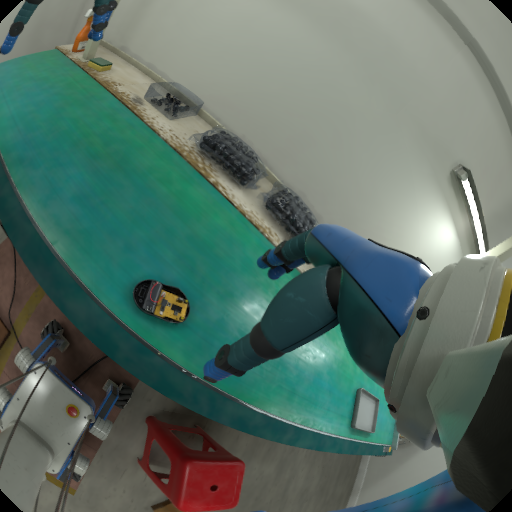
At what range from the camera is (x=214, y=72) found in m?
0.55

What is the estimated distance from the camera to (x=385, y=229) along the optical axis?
2.375 ft

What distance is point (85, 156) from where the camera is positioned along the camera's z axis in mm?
311

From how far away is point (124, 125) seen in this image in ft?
1.35

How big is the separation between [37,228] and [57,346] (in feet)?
2.09

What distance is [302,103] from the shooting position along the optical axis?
21.79 inches

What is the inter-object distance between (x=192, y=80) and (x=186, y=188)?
0.54 m

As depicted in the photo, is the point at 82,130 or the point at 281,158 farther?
the point at 281,158

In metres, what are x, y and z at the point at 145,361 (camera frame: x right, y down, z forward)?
(-0.170, 0.162, 0.261)

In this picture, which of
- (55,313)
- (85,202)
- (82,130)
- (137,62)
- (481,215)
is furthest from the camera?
(55,313)

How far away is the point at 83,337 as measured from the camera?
67.4cm

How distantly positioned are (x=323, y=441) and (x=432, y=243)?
2.750 feet

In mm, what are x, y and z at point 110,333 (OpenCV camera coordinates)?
(-218, 116, 244)

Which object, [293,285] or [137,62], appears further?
[137,62]

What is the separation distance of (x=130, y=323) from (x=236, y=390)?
0.23 m

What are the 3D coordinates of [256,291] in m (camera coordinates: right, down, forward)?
(0.001, 0.082, 0.478)

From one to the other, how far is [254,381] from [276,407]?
87 millimetres

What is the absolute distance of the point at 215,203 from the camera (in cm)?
51.5

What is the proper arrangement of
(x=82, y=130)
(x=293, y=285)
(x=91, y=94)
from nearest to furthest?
(x=293, y=285) < (x=82, y=130) < (x=91, y=94)

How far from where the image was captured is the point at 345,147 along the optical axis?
600 millimetres

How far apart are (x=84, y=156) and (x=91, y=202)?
134mm

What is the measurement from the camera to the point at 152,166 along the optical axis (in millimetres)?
428

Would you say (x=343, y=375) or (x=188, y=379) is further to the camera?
(x=343, y=375)
